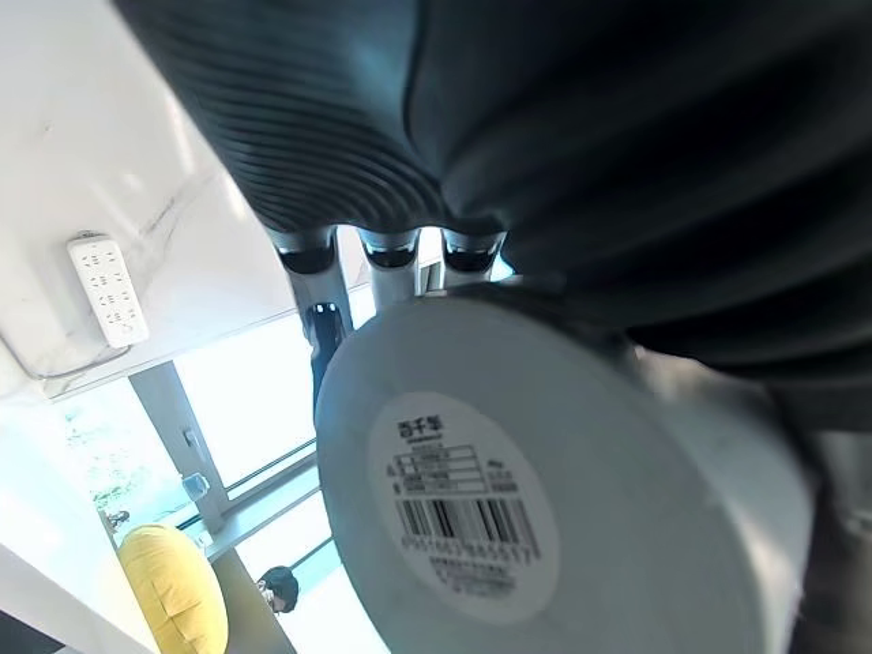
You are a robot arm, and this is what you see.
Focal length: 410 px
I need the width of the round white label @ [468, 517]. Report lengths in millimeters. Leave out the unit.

50

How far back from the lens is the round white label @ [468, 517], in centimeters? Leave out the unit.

8.6

